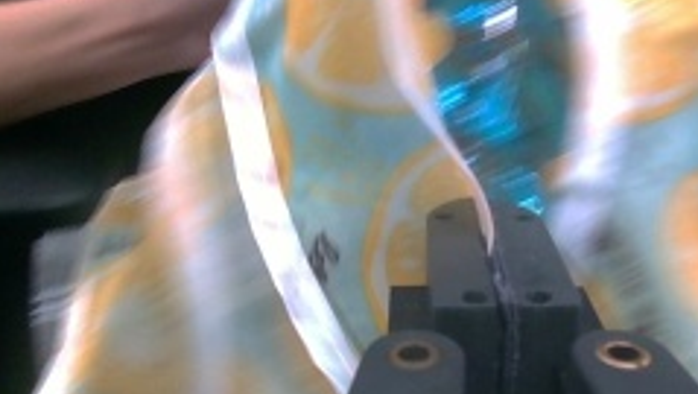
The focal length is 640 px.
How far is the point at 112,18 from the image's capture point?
0.345 meters

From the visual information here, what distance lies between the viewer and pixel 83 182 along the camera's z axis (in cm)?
36.6

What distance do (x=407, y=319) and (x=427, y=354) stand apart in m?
0.016

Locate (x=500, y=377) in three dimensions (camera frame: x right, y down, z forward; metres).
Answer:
(0.020, 0.023, 0.079)

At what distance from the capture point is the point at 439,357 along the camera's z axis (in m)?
0.069

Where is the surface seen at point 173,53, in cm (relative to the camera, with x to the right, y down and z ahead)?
(-9.1, -7.6, 35.1)

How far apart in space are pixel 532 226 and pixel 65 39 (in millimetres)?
319

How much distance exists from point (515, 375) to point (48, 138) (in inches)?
14.88

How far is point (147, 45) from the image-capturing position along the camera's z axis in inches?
13.72

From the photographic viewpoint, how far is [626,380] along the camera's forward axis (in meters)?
0.062

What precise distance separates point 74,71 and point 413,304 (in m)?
0.322

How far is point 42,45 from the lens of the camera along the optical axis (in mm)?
355

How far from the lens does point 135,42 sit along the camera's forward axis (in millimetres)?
348

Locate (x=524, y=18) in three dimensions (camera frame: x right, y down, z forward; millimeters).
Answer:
(45, -46, 160)

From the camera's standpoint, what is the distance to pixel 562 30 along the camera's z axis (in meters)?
0.157

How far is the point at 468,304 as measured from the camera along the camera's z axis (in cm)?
7.9
